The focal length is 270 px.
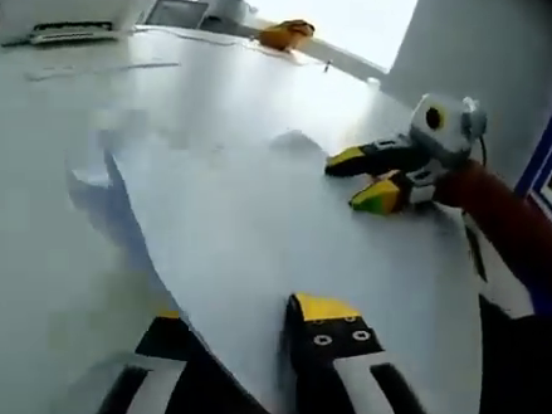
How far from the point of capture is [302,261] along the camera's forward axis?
0.170 m

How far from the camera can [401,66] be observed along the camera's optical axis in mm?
1831

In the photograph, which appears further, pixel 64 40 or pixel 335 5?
pixel 335 5

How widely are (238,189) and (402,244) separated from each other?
0.517 ft

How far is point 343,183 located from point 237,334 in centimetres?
20.6

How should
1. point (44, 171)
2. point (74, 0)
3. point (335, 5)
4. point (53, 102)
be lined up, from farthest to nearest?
point (335, 5) > point (74, 0) > point (53, 102) > point (44, 171)

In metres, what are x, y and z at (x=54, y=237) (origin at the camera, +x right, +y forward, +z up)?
(-0.119, 0.107, -0.022)

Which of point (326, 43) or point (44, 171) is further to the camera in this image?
point (326, 43)

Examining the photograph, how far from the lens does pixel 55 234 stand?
109 mm

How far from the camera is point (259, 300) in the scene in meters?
0.129

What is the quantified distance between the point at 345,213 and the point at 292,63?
0.945 m

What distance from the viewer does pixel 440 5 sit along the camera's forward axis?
140.1 centimetres

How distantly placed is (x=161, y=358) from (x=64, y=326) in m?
0.060

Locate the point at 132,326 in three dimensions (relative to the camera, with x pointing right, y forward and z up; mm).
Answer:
(-62, 98, -56)

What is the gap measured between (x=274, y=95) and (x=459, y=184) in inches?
13.97

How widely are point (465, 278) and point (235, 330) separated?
0.243 meters

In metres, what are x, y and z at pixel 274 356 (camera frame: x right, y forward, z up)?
(0.001, 0.110, -0.070)

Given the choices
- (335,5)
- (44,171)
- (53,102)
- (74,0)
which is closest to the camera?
(44,171)

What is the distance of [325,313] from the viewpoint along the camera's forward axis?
0.315 feet

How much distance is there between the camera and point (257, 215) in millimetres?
188

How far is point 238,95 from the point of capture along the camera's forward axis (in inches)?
15.50

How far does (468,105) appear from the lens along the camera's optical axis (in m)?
0.228
